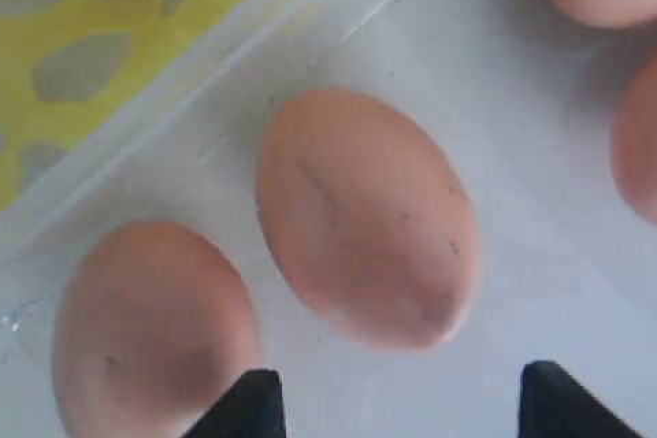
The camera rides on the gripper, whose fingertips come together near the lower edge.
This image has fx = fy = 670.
jaw tips to the egg at pixel (364,234) forward along the tool axis (mm): 19
side offset from the gripper to the egg at pixel (364,234) (mm): left by 7
